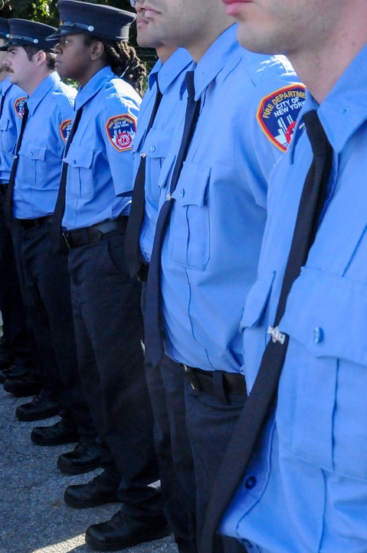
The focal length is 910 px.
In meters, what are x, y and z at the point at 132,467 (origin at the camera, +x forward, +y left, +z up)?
(4.09, 0.22, -0.85)

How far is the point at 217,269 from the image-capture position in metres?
2.47

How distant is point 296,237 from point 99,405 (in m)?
3.14

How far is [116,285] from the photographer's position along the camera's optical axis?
4.08 m

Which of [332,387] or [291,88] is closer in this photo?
[332,387]

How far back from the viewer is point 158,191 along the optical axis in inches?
128

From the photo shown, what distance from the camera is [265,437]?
140 centimetres

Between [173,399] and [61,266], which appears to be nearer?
[173,399]

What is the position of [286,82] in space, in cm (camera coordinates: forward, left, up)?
(233, -27, 50)

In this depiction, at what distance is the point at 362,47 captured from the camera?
1302 mm

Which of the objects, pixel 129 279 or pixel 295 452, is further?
pixel 129 279

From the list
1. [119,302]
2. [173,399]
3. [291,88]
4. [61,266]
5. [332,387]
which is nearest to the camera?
[332,387]

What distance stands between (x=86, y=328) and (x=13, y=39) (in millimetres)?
2413

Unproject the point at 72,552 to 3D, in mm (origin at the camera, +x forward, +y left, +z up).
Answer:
(3999, 479, -1197)

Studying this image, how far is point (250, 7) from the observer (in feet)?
4.38

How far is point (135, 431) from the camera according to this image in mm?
4083

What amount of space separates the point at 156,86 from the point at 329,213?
2483mm

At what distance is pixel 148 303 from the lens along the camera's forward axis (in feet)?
9.31

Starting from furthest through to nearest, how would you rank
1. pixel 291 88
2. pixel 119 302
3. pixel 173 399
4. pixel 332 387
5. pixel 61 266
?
pixel 61 266, pixel 119 302, pixel 173 399, pixel 291 88, pixel 332 387

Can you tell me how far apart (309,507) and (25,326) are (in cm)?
558

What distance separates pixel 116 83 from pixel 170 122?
1336mm

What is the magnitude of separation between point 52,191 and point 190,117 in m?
2.73

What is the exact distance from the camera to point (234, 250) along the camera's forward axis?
245 centimetres
